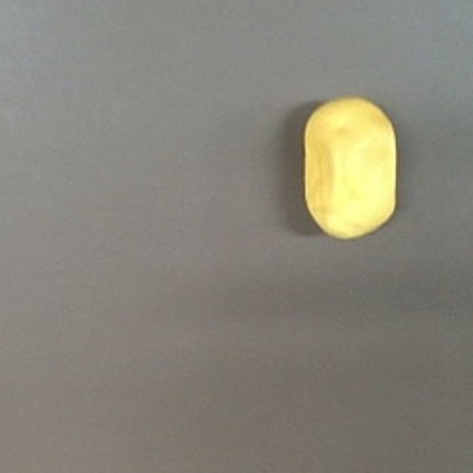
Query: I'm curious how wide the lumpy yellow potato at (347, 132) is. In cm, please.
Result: I'd put it at 5.5 centimetres.
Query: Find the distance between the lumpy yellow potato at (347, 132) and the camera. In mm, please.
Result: 455 millimetres or so.
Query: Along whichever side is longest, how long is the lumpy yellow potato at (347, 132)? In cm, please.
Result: Maybe 8.9 centimetres.
